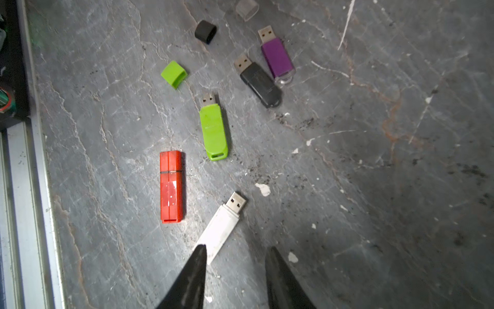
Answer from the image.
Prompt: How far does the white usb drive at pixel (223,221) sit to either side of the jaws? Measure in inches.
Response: left by 0.5 in

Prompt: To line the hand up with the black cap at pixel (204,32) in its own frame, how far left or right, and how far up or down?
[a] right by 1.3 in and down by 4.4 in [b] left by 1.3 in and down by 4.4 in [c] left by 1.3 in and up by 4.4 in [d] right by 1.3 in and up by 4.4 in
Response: c

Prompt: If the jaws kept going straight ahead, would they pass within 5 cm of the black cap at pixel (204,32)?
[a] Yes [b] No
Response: b

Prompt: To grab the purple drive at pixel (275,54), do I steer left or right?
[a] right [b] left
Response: a

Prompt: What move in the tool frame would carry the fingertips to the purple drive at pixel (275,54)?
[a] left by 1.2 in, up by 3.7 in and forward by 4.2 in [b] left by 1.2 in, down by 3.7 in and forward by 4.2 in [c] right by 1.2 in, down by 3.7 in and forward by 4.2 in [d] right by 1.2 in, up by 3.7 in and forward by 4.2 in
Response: d

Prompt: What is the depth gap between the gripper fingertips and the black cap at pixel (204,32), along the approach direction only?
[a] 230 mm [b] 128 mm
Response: b

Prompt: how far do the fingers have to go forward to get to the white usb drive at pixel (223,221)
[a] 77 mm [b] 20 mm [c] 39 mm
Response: c

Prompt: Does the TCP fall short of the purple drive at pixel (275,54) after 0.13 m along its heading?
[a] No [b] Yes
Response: a

